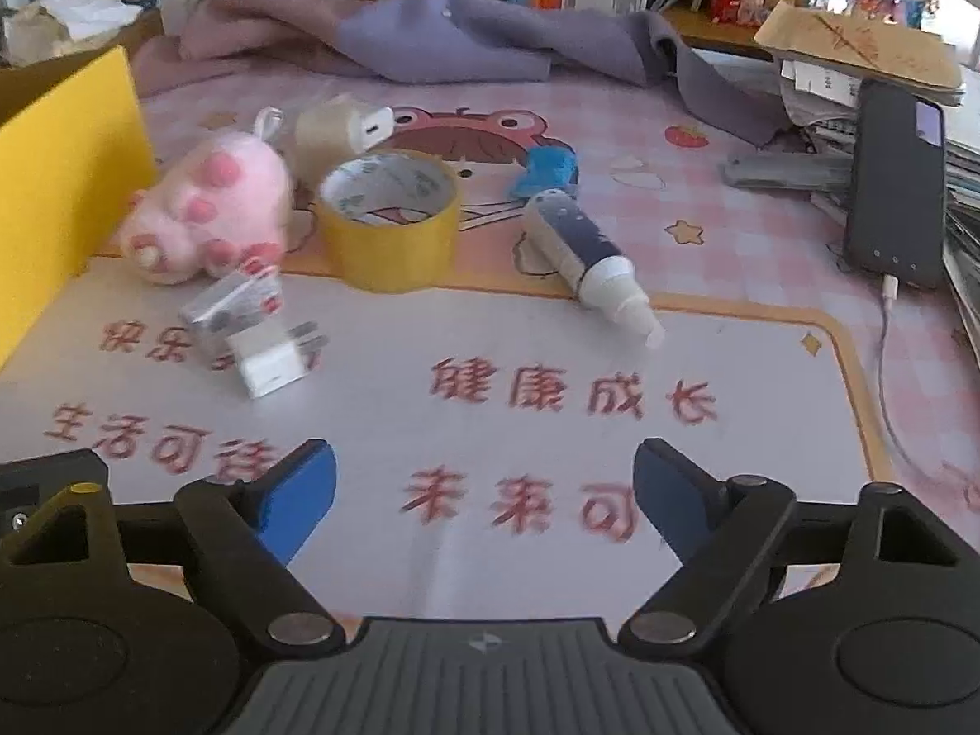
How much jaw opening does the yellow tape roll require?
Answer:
7.8 cm.
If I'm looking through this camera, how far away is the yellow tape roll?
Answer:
38.8 cm.
